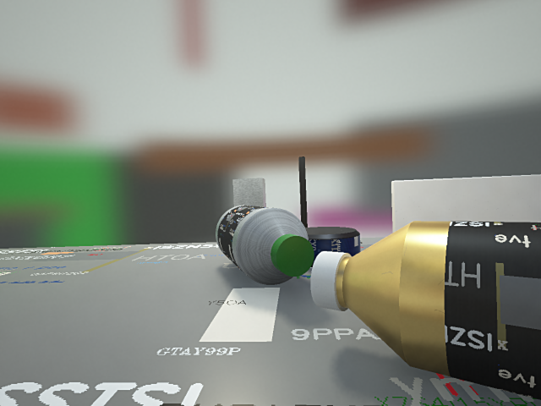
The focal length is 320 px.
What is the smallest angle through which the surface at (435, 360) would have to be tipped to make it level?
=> roughly 57 degrees
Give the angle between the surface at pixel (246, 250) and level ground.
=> roughly 89 degrees
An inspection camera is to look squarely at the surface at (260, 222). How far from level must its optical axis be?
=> roughly 45 degrees
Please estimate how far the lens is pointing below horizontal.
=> roughly 2 degrees
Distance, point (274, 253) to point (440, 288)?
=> roughly 13.2 cm
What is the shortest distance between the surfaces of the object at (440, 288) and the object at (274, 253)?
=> roughly 4.9 cm
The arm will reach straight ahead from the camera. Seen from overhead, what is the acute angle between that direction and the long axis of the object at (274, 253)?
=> roughly 18 degrees
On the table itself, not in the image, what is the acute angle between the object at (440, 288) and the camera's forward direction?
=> roughly 56 degrees
